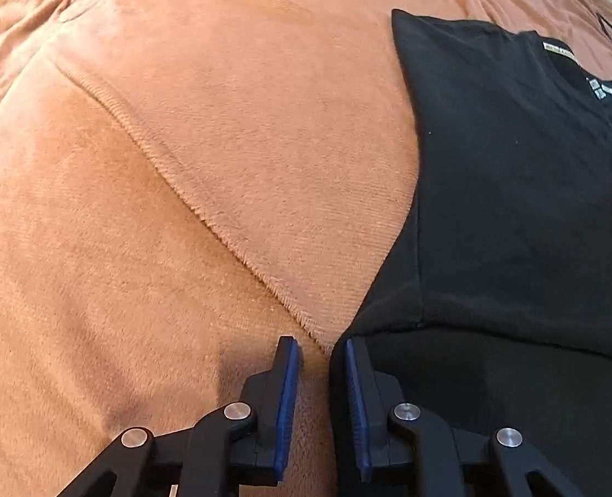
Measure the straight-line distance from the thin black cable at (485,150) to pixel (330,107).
I can't spot any thin black cable.
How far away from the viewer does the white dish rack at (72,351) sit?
I don't see a white dish rack.
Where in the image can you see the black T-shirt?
(507,184)
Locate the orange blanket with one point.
(150,151)
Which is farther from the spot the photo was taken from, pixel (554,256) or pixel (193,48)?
pixel (193,48)
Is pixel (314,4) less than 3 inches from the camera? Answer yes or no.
no
